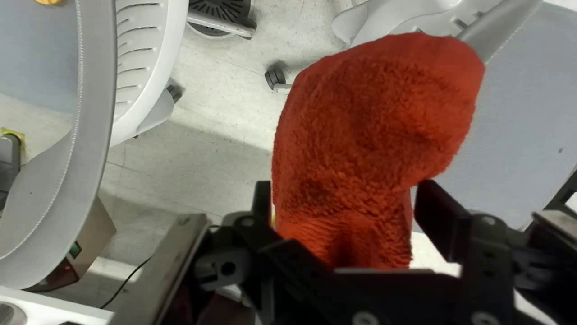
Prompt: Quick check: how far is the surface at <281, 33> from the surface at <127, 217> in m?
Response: 0.98 m.

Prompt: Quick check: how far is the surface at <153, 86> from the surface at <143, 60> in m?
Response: 0.06 m.

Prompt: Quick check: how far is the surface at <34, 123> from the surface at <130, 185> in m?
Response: 0.40 m.

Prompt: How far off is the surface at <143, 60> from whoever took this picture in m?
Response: 0.61 m.

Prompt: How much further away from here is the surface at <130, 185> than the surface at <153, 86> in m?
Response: 0.67 m.

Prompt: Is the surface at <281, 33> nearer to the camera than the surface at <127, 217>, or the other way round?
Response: The surface at <281, 33>.

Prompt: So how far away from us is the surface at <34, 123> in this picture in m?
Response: 1.22 m.

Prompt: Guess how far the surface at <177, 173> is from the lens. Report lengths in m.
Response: 1.30 m.

